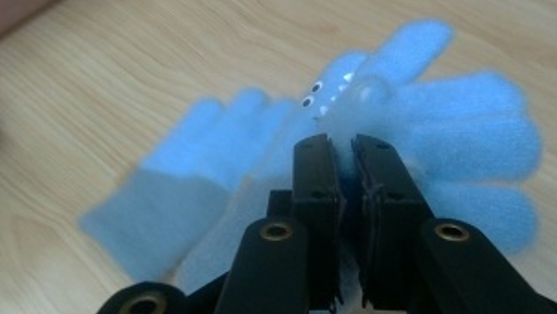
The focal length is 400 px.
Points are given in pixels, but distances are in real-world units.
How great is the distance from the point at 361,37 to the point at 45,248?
0.231m

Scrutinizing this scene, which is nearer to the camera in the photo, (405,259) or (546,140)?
(405,259)

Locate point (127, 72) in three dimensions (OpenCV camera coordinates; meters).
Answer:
(-0.103, -0.058, 0.278)

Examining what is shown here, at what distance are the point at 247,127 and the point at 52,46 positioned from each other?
17.4 centimetres

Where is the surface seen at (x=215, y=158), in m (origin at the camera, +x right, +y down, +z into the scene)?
(-0.034, 0.001, 0.222)

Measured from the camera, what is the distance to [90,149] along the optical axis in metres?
0.249

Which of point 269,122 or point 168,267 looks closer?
point 168,267

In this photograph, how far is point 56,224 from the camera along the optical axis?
0.226 meters

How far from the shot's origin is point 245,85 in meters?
0.262

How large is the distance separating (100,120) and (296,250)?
227 millimetres

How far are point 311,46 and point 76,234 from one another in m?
0.185

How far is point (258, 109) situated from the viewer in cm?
24.1

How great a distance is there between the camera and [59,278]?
21.1 cm

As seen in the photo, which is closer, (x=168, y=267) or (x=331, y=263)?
(x=331, y=263)

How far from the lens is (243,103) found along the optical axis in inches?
9.64

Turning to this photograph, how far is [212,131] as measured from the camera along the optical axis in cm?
23.5

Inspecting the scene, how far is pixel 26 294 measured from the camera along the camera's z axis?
208 millimetres
